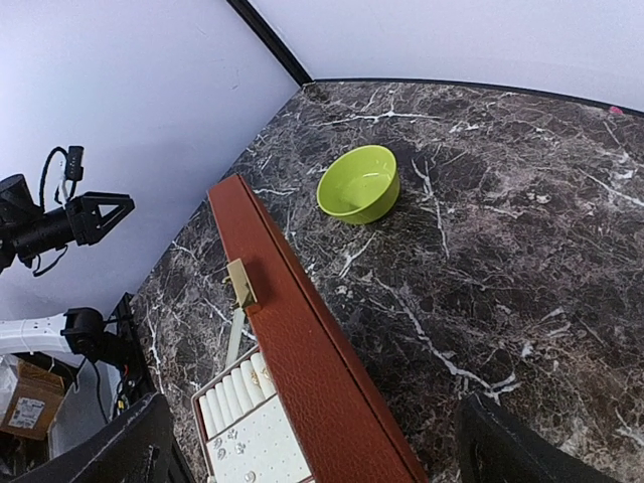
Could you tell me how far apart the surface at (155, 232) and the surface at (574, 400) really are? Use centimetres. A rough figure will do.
85 cm
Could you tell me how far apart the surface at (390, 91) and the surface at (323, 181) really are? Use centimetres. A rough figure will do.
26 cm
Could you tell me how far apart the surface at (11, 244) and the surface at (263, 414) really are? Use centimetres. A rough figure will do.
44 cm
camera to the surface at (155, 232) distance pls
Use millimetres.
784 mm
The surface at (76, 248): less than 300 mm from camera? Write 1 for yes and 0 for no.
0
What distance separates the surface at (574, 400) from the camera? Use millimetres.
206 mm
